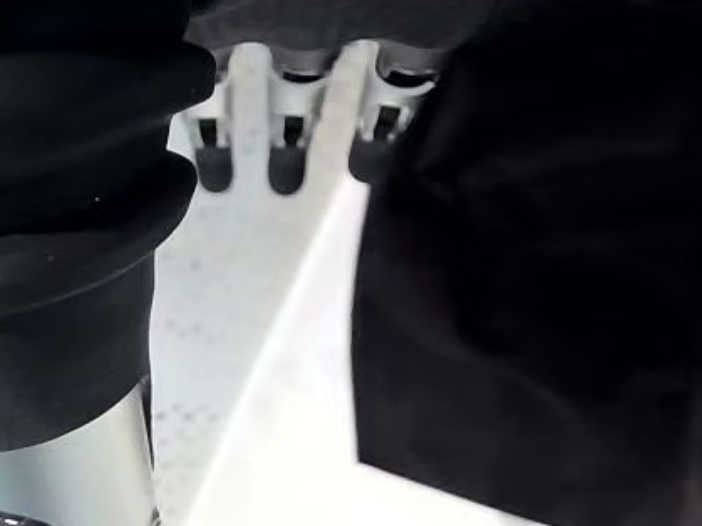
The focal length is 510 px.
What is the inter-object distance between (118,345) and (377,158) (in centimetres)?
13.5

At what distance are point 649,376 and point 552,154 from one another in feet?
0.26

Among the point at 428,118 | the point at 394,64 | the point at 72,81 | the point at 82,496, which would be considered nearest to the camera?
the point at 72,81

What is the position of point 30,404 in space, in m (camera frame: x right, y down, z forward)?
(-0.038, 0.017, 0.057)

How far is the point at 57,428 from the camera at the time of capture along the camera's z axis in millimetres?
61

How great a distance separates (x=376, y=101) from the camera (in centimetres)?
14.8

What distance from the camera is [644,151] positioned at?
0.17 m

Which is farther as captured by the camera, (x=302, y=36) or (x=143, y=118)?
(x=302, y=36)

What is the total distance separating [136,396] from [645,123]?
0.571ft

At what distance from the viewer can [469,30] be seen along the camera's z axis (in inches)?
3.51

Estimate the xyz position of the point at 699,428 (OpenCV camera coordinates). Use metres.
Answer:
(0.113, 0.053, 0.186)

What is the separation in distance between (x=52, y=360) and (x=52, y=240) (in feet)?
0.06

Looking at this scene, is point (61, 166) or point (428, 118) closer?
point (61, 166)

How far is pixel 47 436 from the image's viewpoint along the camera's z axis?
0.199 ft

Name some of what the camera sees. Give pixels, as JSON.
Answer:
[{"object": "black cloth", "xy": [598, 278]}]

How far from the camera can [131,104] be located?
1.82 inches

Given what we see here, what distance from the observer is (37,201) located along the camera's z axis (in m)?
0.04

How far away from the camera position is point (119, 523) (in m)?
0.07
